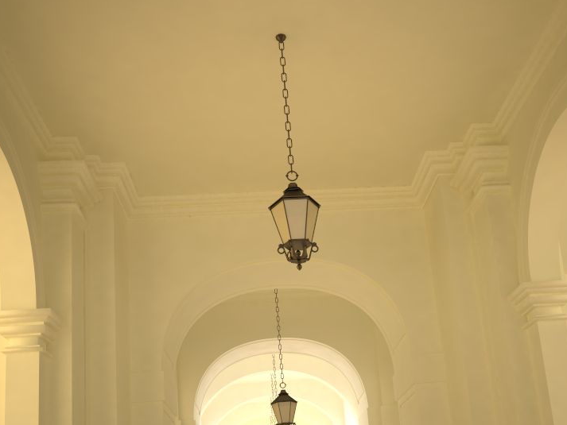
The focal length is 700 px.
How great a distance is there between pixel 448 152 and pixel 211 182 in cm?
336

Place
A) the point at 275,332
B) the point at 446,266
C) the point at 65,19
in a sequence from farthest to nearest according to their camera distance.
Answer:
1. the point at 275,332
2. the point at 446,266
3. the point at 65,19

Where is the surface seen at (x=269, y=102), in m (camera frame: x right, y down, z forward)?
(-0.15, -1.27, 8.69)

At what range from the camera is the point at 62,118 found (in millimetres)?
8760

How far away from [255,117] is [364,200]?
2.58 m

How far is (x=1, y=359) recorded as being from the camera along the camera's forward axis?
312 inches

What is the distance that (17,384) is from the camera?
24.5ft

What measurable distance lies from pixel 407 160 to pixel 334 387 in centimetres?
1077

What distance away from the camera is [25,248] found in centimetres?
787

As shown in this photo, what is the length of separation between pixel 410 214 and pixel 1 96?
5.86 m

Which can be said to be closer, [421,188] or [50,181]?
[50,181]

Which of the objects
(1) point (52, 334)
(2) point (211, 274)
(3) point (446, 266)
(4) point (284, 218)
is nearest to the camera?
(4) point (284, 218)

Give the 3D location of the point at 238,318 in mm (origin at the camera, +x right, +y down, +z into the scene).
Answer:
(-968, 2227, 14692)

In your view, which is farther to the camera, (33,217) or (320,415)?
(320,415)

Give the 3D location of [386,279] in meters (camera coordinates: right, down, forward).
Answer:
(1.54, 0.98, 10.37)

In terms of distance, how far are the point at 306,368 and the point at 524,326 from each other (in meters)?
11.9

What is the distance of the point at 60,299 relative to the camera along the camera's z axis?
8272 mm

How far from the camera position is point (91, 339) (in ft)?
29.0

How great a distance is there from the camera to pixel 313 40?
7760mm

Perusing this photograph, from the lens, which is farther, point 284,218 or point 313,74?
point 313,74

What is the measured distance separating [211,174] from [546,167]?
4517 millimetres

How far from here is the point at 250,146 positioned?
9.55 m

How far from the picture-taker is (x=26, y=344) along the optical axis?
303 inches
